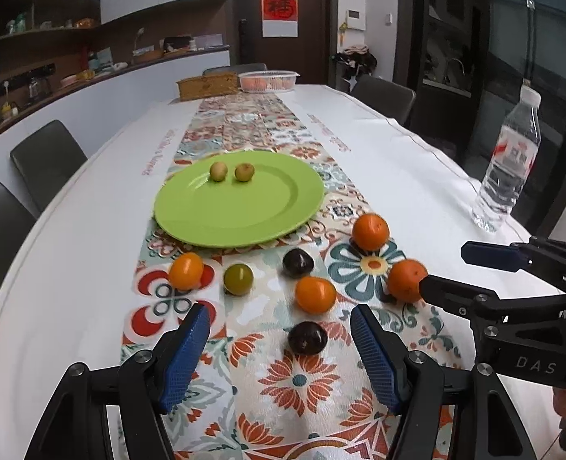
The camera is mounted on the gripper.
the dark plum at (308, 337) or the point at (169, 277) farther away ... the point at (169, 277)
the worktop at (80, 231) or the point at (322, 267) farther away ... the worktop at (80, 231)
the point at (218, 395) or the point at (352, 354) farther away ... the point at (352, 354)
